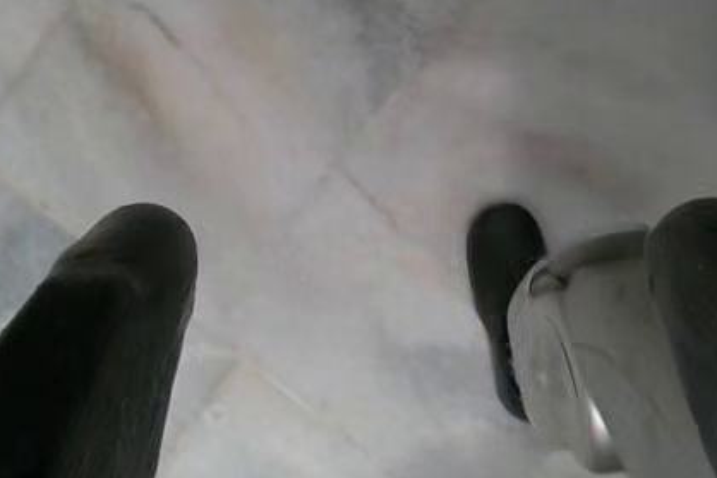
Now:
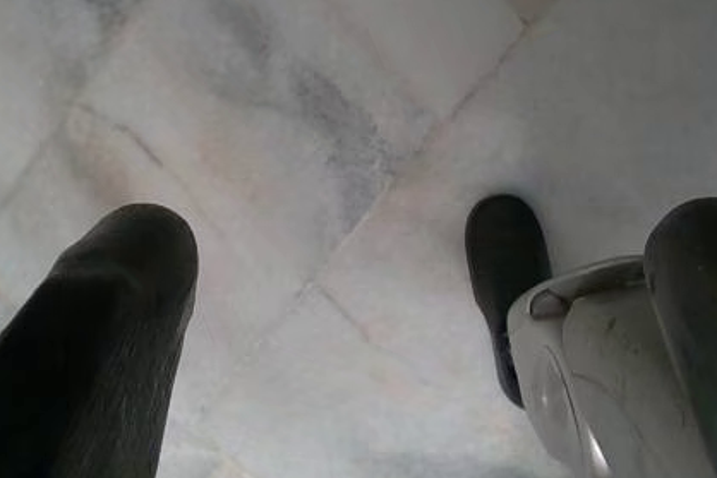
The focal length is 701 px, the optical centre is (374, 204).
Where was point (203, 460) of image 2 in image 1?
[223, 360]
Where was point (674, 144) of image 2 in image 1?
[709, 19]
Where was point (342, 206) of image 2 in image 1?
[368, 87]
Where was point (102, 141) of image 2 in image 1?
[115, 21]
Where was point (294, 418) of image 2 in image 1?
[317, 312]
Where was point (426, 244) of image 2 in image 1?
[456, 125]
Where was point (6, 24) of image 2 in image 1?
out of view
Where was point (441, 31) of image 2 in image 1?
out of view
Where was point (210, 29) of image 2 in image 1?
out of view
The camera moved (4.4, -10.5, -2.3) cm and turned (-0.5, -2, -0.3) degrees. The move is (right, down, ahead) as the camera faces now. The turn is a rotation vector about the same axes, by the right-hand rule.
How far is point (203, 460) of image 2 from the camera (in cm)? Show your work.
Match in image 1: (223, 360)
Lens distortion: small
Without the rotation = (223, 360) rotated by (0.5, 2, 0.3) degrees = (248, 352)
Disparity in y = 352 − 460 = -108 px
Pixels from centre = 352 − 204 = 148 px
Depth = (focal length × move down − pixels from centre × move ahead) / disparity = (701 × (-10.5) − 148 × (-2.3)) / (-108) = (-7360.5 − (-340.4)) / (-108) = -7020.1 / (-108) = 65.0 cm
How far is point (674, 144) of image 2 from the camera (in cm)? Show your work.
Match in image 1: (709, 19)
Lens distortion: small
Without the rotation = (709, 19) rotated by (0.5, 2, 0.3) degrees = (741, 11)
Disparity in y = 11 − 144 = -133 px
Pixels from centre = 11 − 204 = -193 px
Depth = (focal length × move down − pixels from centre × move ahead) / disparity = (701 × (-10.5) − (-193) × (-2.3)) / (-133) = (-7360.5 − 443.9) / (-133) = -7804.4 / (-133) = 58.7 cm
